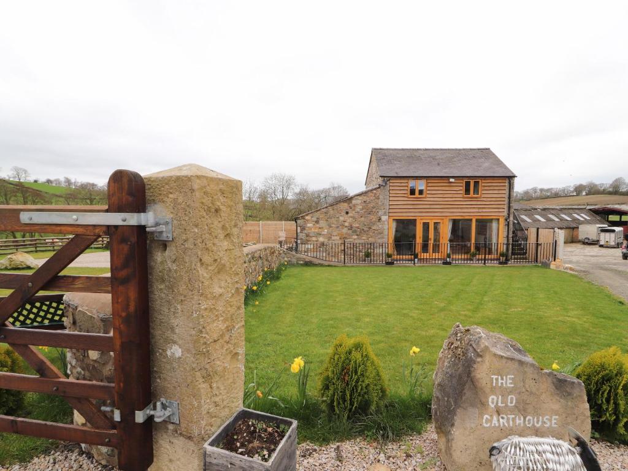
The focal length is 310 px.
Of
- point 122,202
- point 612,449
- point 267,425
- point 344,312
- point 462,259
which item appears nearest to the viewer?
point 122,202

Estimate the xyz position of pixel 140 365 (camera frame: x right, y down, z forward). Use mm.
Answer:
(-1058, 796, 1914)

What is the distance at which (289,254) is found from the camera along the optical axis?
15.8m

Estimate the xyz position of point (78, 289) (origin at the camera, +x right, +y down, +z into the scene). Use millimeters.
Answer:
(-1515, 346, 2020)

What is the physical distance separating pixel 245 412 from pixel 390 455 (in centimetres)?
148

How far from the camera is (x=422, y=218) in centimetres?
1780

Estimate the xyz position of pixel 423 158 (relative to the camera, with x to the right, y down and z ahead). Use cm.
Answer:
(677, -476, 1938)

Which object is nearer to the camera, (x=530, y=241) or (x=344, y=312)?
(x=344, y=312)

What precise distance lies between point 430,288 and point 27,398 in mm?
9488

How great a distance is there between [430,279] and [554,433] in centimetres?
937

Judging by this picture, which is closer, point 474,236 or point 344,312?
point 344,312

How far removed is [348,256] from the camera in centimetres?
1752

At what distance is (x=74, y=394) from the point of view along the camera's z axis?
204 centimetres

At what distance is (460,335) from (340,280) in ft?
28.8

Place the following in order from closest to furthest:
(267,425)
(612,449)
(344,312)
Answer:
(267,425), (612,449), (344,312)

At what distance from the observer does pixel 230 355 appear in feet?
7.06

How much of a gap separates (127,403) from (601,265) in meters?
20.0

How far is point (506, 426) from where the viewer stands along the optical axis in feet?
8.05

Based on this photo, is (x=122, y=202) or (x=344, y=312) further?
(x=344, y=312)

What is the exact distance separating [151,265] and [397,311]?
643 cm

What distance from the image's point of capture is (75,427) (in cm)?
205

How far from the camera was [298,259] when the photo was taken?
51.7 feet

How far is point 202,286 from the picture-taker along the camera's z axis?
6.26 feet
